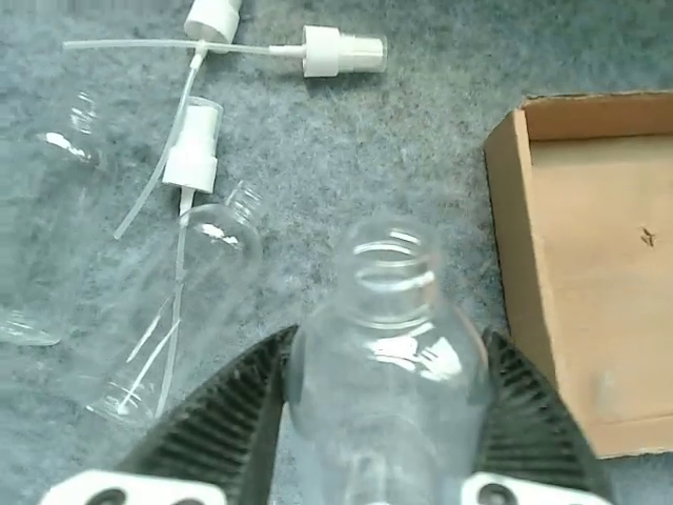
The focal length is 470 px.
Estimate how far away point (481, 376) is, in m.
0.11
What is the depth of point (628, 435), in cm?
21.0
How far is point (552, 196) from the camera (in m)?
0.24
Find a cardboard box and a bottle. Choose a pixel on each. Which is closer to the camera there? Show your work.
Cardboard box: pixel (580, 165), depth: about 24.9 cm
Bottle: pixel (171, 315), depth: about 22.3 cm
Depths: 22.3 < 24.9
Answer: bottle
